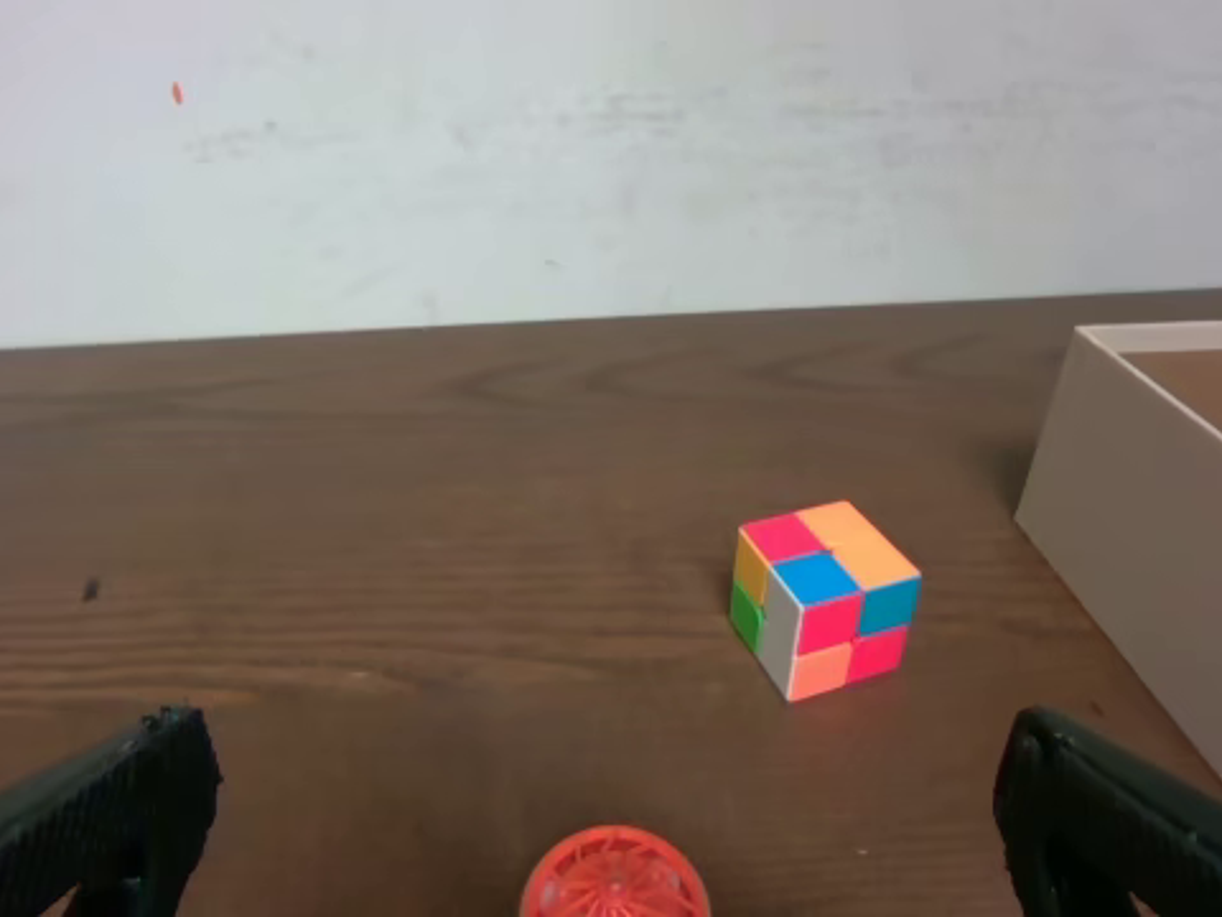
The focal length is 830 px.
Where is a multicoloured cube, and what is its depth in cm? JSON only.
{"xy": [826, 584], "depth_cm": 29.1}
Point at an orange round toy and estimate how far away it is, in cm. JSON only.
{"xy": [612, 874], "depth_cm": 22.9}
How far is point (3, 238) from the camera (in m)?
0.55
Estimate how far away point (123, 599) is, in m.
0.37
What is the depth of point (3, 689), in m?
0.32
